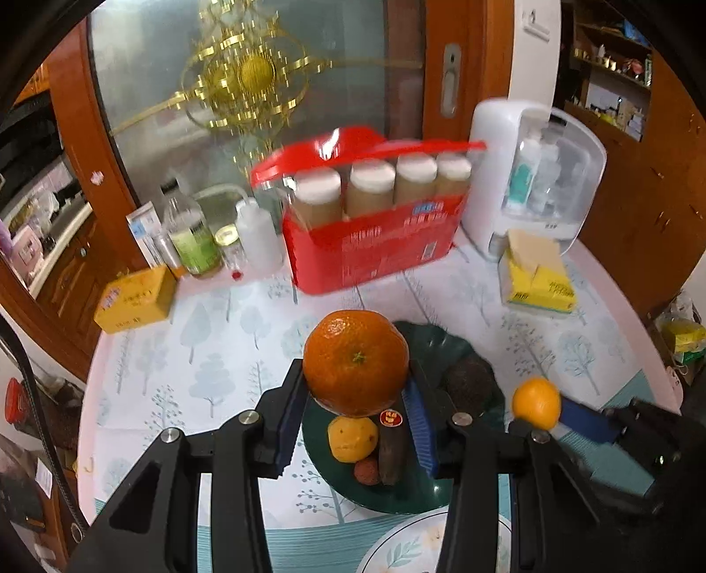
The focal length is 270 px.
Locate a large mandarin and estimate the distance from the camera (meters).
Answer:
(355, 362), 0.098 meters

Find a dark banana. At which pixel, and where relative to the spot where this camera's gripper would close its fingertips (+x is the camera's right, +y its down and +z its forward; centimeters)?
[392, 450], offset (4.1, 11.8, 11.0)

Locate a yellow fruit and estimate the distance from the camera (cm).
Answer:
(352, 439), 24.3 cm

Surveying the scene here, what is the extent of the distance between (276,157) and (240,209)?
0.496 feet

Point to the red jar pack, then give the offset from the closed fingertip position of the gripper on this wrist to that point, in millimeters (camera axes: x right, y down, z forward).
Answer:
(375, 247), offset (34, -106, 241)

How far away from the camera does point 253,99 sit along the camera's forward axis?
34.6 centimetres

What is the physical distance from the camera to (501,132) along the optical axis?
29.9 cm

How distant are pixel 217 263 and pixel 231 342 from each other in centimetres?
17.6

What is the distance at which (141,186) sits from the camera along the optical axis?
390 mm

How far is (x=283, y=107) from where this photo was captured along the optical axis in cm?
37.3

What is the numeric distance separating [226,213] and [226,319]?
186mm

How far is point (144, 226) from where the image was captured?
1.350ft

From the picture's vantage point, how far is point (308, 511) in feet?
0.76

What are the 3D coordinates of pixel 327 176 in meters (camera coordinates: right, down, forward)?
(-0.027, -0.139, 0.285)

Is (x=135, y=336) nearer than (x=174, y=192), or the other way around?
(x=174, y=192)

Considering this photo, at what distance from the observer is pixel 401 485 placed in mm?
241

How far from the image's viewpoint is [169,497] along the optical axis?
0.136ft

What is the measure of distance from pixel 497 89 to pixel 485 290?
416mm

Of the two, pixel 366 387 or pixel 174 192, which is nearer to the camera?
pixel 366 387

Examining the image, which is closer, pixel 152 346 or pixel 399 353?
pixel 399 353

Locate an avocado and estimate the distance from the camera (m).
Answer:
(469,382), 0.265 m

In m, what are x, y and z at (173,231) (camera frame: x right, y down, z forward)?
(-0.305, -0.115, 0.383)
